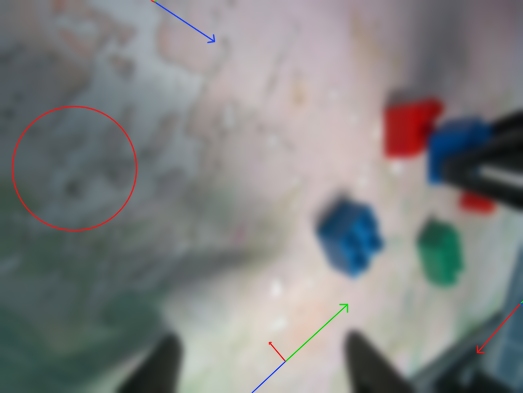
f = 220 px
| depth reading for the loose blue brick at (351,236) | 13 cm |
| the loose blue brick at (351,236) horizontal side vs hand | right |
